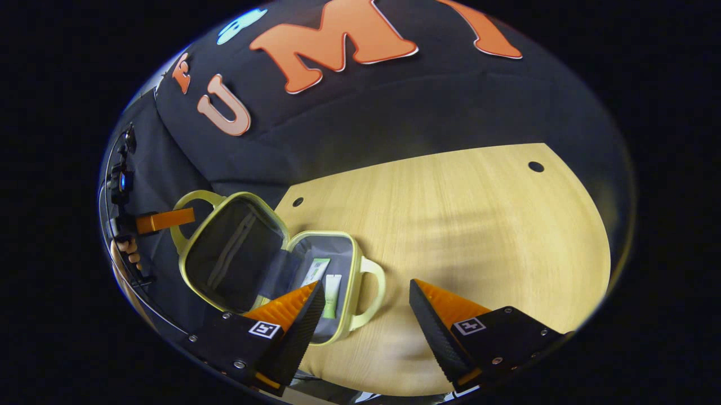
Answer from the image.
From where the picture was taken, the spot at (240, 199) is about 32.5 centimetres away.
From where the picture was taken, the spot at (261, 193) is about 81.6 centimetres away.
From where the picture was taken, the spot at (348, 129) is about 51.3 centimetres away.
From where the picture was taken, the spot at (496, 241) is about 28.4 centimetres away.
